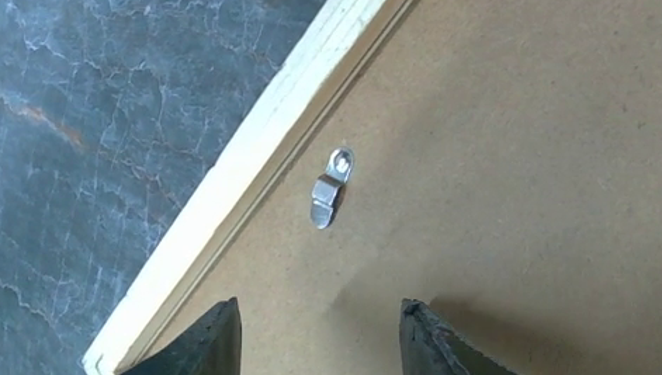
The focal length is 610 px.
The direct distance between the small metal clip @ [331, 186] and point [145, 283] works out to 0.08 m.
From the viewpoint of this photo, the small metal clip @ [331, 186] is 0.17 m away.
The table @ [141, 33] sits 0.24 m from the camera.
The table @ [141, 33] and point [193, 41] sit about 0.03 m from each other.
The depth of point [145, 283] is 0.20 m.
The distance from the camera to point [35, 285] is 0.27 m.
